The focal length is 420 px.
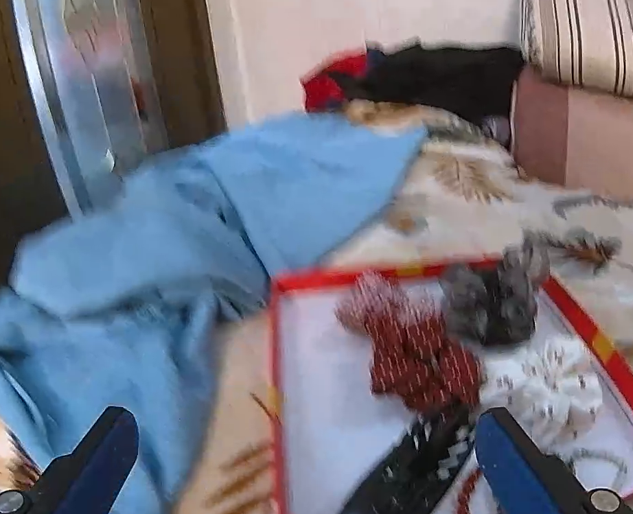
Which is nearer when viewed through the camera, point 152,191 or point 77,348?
point 77,348

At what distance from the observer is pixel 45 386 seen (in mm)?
314

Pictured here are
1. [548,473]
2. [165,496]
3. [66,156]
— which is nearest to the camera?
[548,473]

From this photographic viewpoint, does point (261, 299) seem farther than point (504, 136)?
No

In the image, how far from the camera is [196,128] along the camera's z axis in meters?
1.193

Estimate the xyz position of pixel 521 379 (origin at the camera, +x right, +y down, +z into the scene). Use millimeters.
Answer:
(132, 76, 239)

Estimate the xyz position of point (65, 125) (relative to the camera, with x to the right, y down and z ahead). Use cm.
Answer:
(-57.5, -31.7, 81.9)

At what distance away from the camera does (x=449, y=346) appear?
0.277 metres

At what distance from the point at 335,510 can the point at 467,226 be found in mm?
390

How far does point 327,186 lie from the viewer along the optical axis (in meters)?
0.609

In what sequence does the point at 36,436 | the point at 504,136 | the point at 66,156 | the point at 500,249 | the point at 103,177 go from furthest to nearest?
1. the point at 103,177
2. the point at 66,156
3. the point at 504,136
4. the point at 500,249
5. the point at 36,436

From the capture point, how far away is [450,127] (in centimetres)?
73.6

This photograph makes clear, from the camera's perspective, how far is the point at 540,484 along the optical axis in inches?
2.76

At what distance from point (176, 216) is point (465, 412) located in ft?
1.181

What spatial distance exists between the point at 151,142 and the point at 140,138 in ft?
0.126

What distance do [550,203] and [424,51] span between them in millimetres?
486

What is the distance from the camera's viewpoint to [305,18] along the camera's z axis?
106.0cm

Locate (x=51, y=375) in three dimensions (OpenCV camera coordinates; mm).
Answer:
(-245, 105, 323)

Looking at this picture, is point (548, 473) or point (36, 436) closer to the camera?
point (548, 473)

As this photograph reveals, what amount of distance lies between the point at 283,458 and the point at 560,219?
49.0cm

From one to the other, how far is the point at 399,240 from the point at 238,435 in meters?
0.290

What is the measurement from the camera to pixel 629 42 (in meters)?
0.502

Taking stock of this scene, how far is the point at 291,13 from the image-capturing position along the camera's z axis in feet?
3.508
